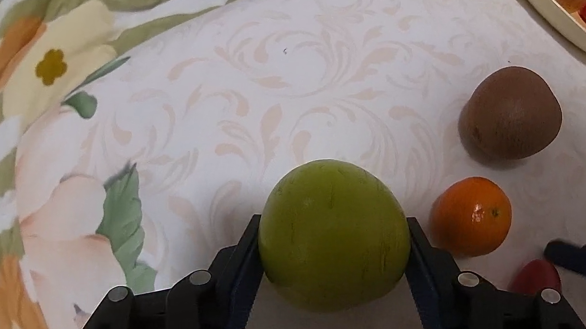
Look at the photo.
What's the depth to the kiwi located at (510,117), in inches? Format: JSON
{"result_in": 5.0}
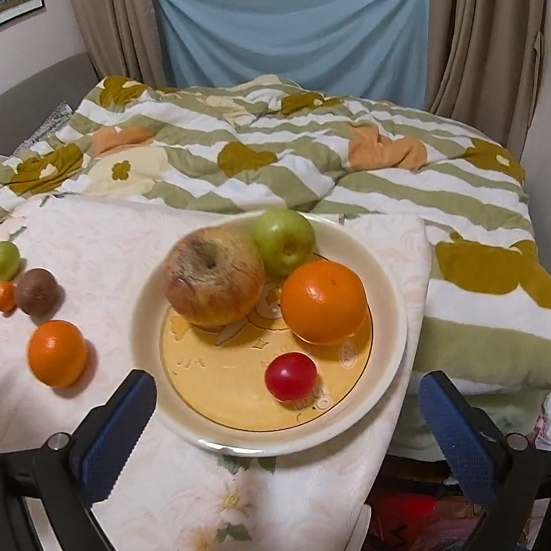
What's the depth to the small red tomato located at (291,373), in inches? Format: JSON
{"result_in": 7.2}
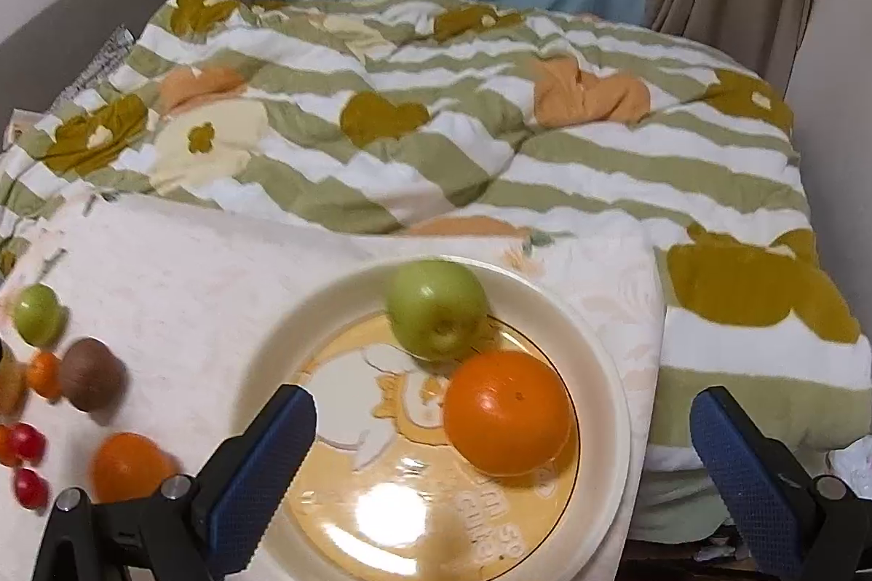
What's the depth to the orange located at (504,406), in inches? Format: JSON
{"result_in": 7.1}
